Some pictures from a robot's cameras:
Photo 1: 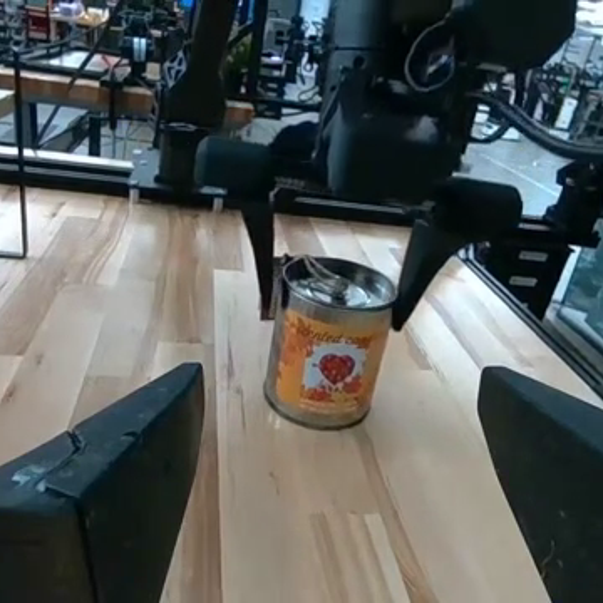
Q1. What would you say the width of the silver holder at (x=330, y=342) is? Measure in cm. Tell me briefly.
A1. I'd put it at 7.4 centimetres.

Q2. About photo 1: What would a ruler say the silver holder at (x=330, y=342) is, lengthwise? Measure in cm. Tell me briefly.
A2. I'd say 11.4 centimetres.

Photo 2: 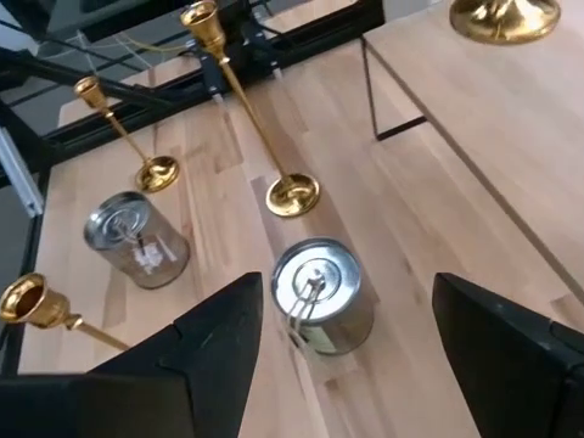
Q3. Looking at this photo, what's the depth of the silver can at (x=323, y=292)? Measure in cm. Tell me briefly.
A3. The depth is 31.2 centimetres.

